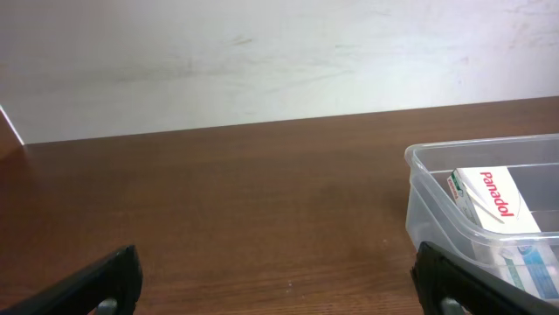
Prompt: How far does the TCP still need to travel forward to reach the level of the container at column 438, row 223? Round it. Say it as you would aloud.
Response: twelve centimetres

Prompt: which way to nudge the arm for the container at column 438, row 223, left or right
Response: right

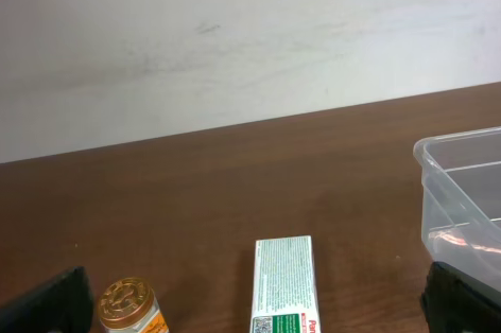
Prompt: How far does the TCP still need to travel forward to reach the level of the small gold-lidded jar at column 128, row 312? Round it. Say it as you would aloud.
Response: ten centimetres

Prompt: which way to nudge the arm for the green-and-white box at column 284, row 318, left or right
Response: right

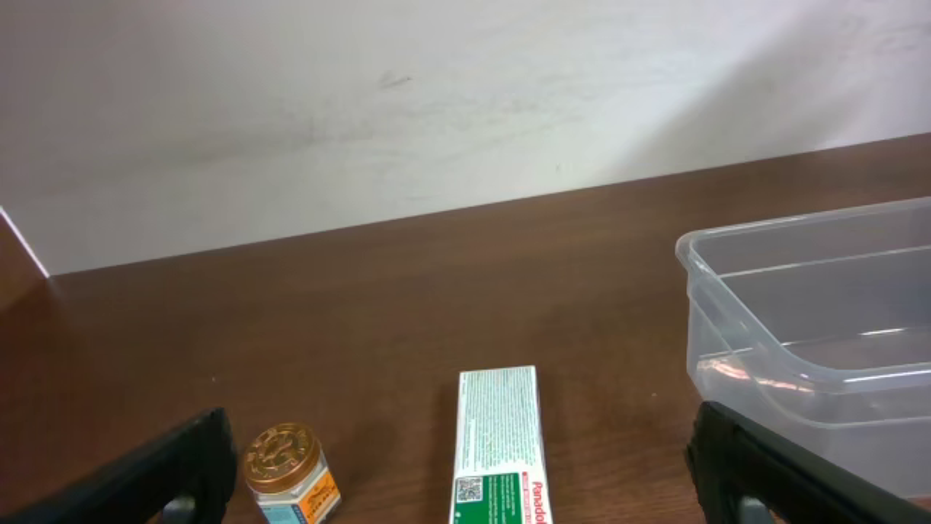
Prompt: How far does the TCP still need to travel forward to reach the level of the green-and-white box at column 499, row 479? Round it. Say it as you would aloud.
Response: ten centimetres

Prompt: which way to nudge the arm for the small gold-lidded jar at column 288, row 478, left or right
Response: left

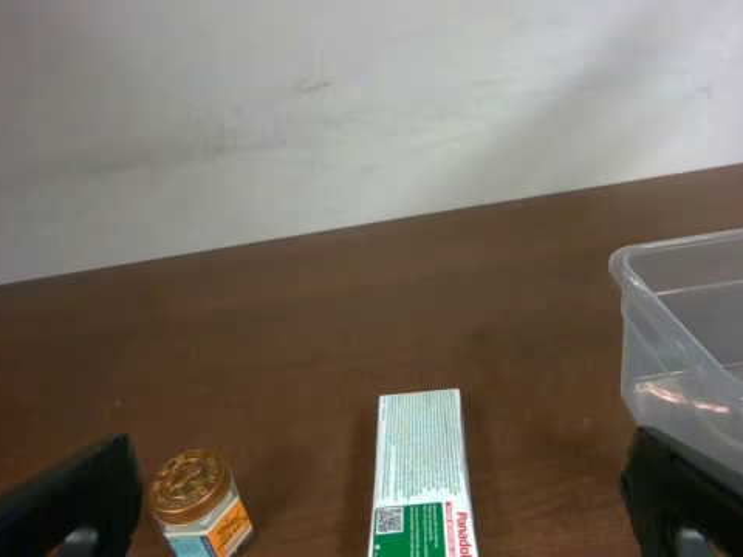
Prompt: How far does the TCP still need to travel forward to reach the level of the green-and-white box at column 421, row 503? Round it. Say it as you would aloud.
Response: ten centimetres

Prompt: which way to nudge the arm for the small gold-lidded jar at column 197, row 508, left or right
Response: left

